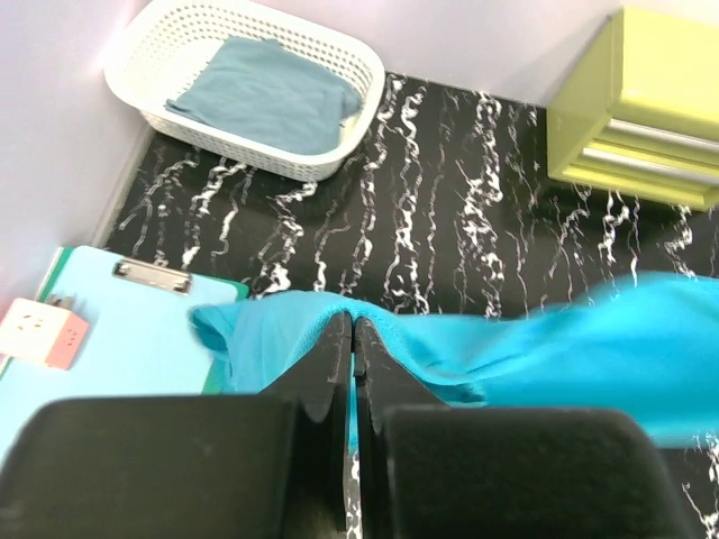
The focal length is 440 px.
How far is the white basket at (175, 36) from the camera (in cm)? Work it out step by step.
Actual size ≈ 36.0 cm
Edge pixels: (121, 38), (368, 124)
Size in the image = √((368 - 121)² + (124 - 38)²) = 262 px
Depth = focal length × actual size / size in the image = 440 × 36.0 / 262 = 60.5 cm
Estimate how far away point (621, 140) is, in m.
0.62
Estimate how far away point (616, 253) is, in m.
0.67
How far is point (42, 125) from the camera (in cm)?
48.5
